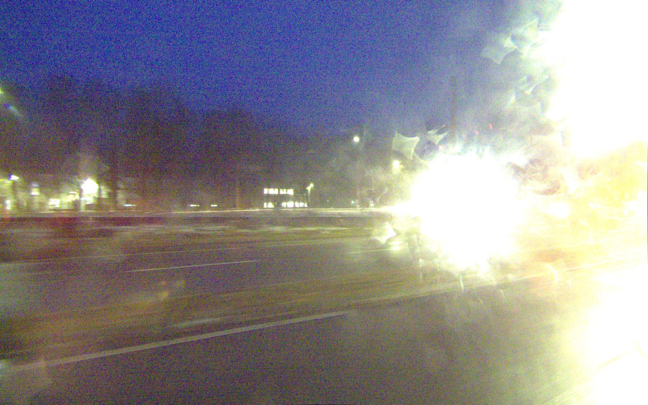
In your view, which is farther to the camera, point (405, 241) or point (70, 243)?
point (405, 241)

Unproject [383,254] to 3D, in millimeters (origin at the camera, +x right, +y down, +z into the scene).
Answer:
(1705, 1415, 9906)

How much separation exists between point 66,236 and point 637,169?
5215 cm

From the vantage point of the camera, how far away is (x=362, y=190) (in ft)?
113

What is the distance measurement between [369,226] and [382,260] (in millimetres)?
8050

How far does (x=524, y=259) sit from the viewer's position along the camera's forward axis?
8443 millimetres

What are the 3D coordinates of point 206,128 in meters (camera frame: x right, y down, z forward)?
(-17.41, -10.71, 48.35)

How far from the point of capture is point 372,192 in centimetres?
3434

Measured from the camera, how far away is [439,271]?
7.04 meters

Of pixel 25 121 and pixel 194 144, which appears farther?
pixel 194 144

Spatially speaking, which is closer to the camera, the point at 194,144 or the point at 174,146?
the point at 174,146

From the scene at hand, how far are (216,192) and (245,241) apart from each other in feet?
124

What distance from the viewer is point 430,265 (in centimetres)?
776

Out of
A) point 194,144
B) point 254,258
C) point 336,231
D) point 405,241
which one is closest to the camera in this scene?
point 254,258

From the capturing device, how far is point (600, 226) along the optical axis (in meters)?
40.5

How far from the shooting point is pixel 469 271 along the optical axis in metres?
7.02

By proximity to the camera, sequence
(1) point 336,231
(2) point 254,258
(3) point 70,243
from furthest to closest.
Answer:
1. (1) point 336,231
2. (3) point 70,243
3. (2) point 254,258

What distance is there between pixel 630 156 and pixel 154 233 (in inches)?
1944

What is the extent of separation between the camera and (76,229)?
1099 centimetres

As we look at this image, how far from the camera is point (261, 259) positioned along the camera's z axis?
8959 millimetres

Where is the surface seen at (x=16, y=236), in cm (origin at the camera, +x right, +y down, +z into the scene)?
(-975, 94, 1047)

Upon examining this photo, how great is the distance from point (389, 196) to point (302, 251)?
2521 cm

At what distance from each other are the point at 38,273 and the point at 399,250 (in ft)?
34.9
